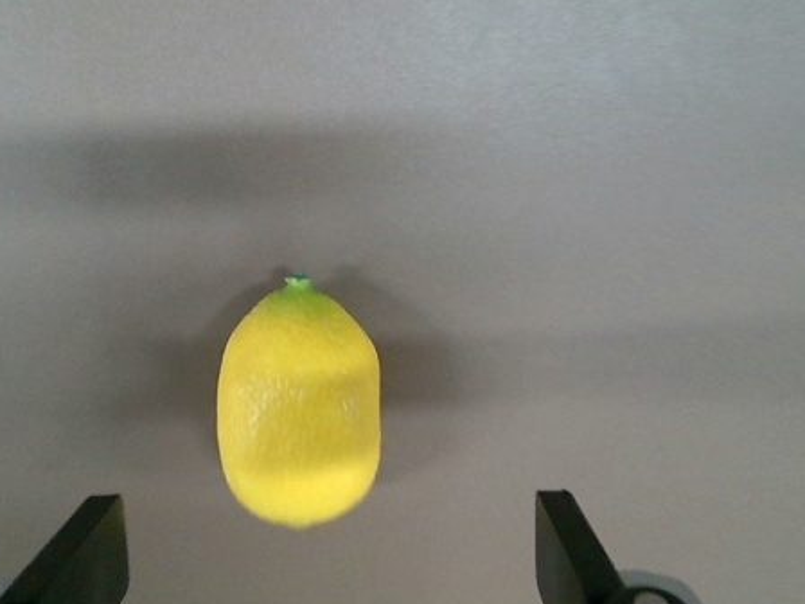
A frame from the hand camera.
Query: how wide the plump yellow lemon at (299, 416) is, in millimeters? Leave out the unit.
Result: 54
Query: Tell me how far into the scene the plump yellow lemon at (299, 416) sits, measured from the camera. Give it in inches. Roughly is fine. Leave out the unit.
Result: 9
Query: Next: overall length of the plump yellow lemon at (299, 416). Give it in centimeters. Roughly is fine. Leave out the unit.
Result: 9
